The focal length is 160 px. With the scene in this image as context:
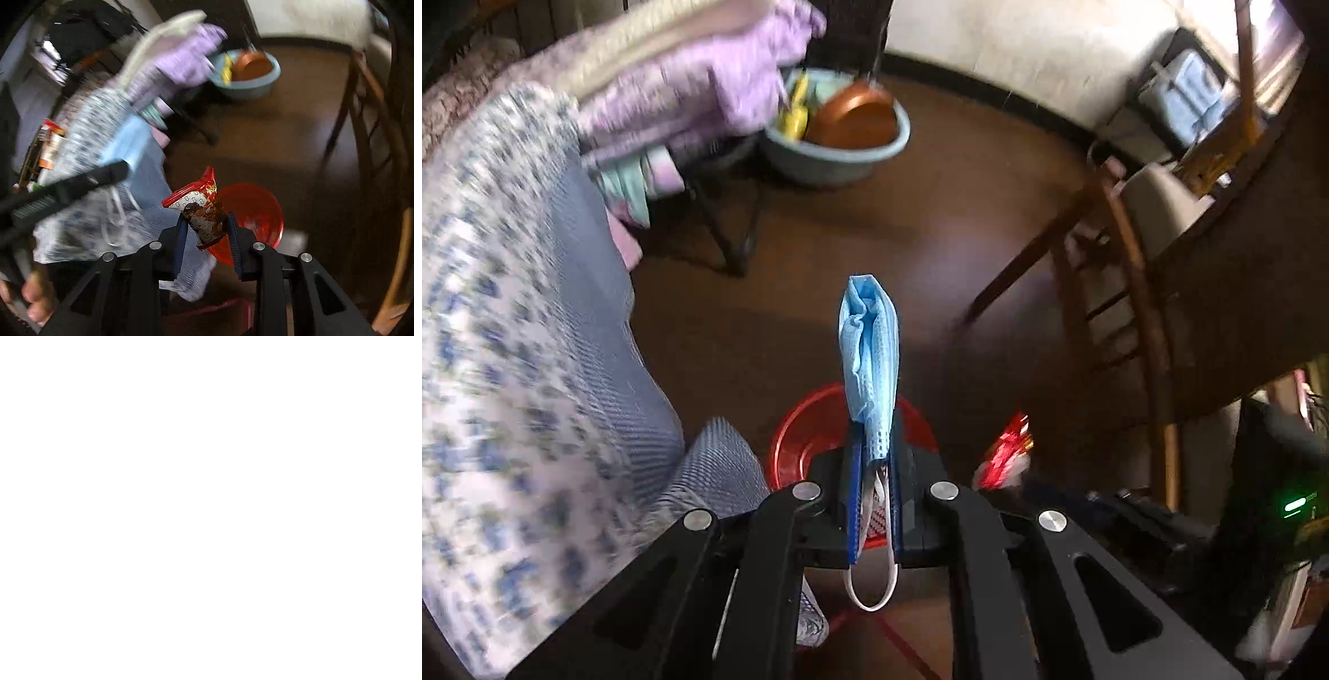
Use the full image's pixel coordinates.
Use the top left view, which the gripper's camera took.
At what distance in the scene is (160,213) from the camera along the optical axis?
0.319 metres

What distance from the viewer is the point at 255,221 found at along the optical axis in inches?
19.40

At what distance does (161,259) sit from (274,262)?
56mm

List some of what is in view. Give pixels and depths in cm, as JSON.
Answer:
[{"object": "red bin", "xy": [255, 214], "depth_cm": 49.5}, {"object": "brown floor", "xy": [271, 144], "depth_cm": 62.2}, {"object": "red snack wrapper", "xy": [204, 206], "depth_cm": 11.3}]

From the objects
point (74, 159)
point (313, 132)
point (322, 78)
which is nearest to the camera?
point (74, 159)

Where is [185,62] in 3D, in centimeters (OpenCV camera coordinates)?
(-7.2, -36.2, 40.9)

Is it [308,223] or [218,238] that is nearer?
[218,238]

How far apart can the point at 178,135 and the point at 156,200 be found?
536 millimetres

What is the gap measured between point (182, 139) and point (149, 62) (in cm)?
46.5

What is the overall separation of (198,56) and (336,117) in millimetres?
670

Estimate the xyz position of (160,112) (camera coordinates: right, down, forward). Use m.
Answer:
(-0.171, -0.228, 0.524)

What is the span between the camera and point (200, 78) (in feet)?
1.666

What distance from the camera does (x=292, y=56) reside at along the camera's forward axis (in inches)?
31.15

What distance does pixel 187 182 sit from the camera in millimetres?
713

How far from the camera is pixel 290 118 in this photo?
631mm

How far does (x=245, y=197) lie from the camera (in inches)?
17.97

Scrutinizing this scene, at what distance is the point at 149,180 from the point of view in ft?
1.461

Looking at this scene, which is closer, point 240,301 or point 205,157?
point 240,301
